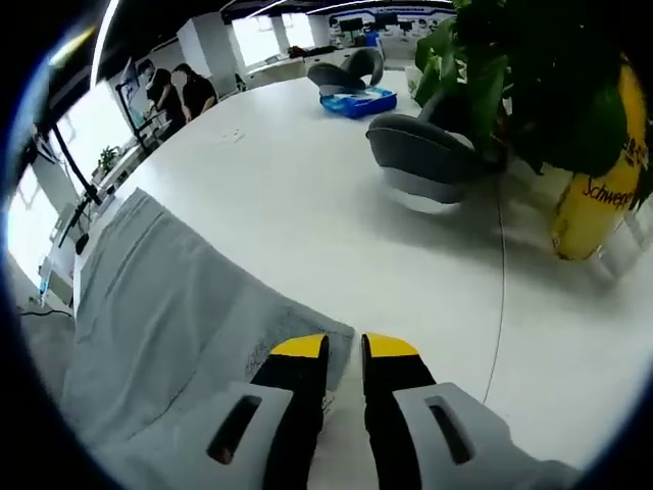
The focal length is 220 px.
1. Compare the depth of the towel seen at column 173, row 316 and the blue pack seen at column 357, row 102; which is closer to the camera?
The towel.
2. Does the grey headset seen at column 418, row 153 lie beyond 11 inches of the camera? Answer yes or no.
No.
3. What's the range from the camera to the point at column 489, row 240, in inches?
6.1 inches.
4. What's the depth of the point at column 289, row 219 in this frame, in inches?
8.2 inches.
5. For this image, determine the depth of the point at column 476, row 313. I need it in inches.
4.9 inches.
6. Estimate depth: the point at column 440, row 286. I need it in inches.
5.6 inches.
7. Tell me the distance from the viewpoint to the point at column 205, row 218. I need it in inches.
9.3 inches.
